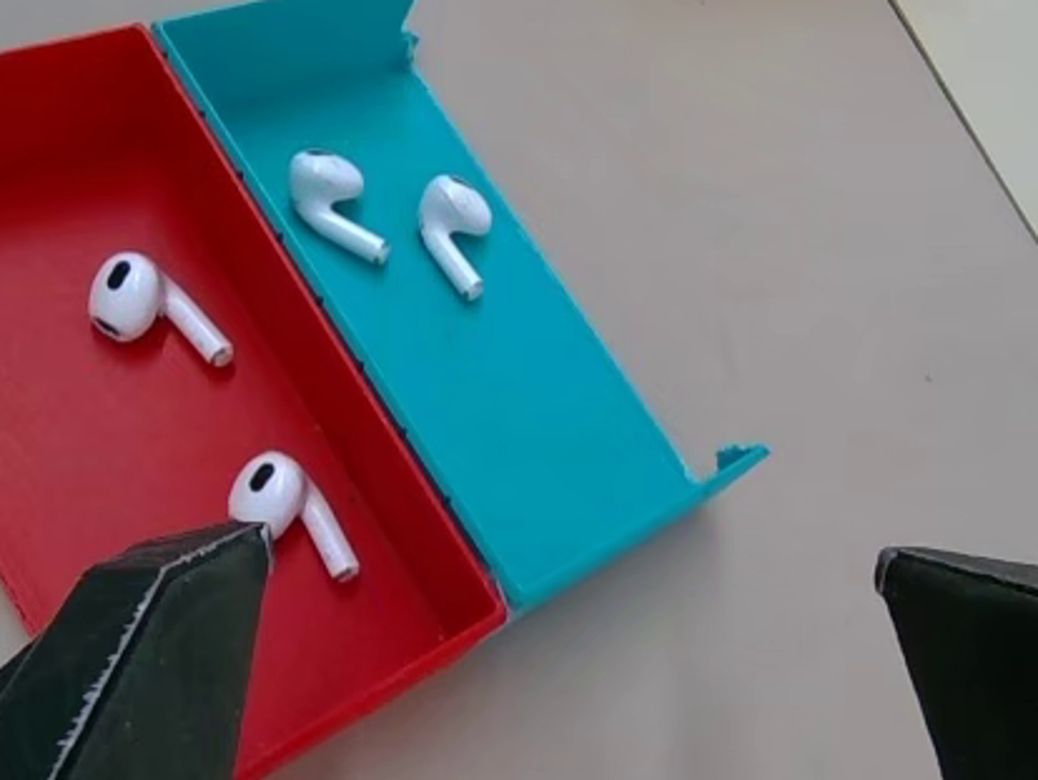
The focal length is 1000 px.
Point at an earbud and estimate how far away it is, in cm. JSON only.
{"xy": [269, 492], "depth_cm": 19.4}
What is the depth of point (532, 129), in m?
0.27
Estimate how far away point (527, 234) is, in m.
0.26
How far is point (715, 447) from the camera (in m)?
0.25
